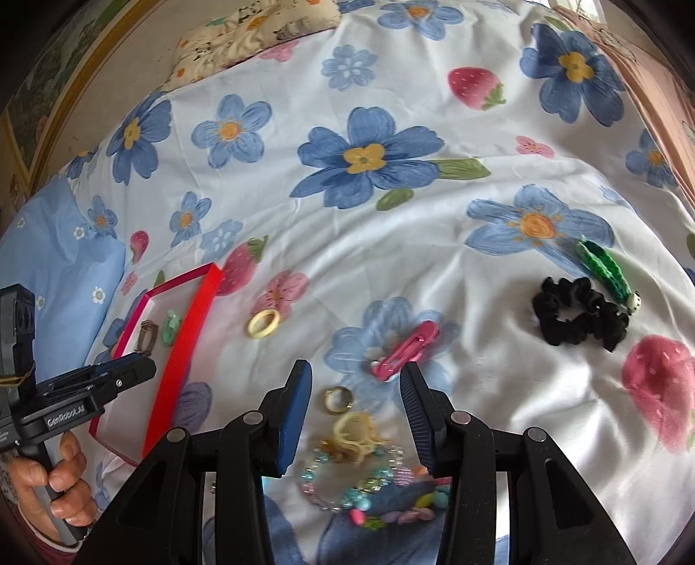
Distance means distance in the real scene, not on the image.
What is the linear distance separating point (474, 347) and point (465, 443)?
0.13m

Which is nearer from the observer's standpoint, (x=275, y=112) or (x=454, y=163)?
(x=454, y=163)

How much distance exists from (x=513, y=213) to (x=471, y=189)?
0.246ft

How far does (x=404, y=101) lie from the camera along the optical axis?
410 millimetres

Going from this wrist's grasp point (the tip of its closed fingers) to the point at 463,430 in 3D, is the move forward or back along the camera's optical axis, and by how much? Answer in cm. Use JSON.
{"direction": "back", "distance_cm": 6.0}

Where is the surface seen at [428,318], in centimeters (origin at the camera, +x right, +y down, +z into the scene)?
(6.2, 1.7, 21.4)

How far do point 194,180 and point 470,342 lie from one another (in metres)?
0.63

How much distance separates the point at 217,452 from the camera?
64 millimetres

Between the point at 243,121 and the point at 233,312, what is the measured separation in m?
0.40

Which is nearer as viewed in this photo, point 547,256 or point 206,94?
point 547,256

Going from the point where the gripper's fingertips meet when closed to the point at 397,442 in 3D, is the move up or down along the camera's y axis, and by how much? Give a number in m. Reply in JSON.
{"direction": "down", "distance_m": 0.059}

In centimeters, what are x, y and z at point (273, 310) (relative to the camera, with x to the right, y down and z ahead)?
(-8.8, 1.4, 28.9)

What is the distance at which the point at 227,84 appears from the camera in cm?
37.4

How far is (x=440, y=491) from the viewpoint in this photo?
12.0 cm

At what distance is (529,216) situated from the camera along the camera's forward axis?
0.797 feet

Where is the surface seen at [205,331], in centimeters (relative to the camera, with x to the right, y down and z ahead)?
(-18.8, 4.3, 30.5)

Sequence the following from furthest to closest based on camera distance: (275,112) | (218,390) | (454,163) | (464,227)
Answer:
(275,112)
(454,163)
(464,227)
(218,390)

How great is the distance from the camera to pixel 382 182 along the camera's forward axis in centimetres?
38.7

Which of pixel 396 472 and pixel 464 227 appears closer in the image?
pixel 396 472

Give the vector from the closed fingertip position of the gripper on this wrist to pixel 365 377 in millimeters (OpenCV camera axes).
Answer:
(9, 25, 72)

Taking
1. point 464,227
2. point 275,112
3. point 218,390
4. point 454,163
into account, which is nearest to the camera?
point 218,390

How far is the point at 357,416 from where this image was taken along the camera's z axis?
5.85 inches

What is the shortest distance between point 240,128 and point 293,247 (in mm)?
330

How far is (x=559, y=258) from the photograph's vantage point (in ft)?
0.61

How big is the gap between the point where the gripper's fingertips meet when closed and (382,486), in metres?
0.08

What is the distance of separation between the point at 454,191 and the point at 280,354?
0.945 feet

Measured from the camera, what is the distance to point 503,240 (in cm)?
23.2
